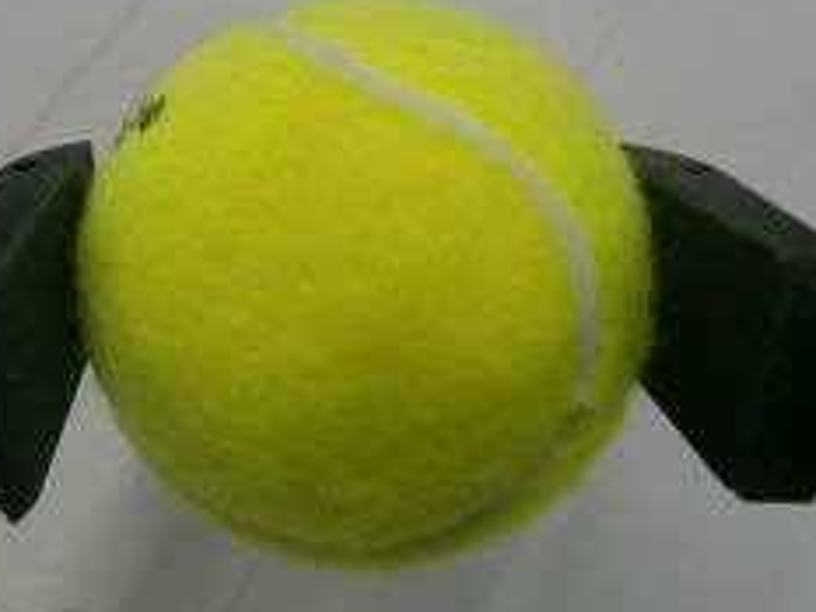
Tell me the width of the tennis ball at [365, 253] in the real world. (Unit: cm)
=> 6.6 cm
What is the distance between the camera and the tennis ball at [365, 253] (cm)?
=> 7.4 cm
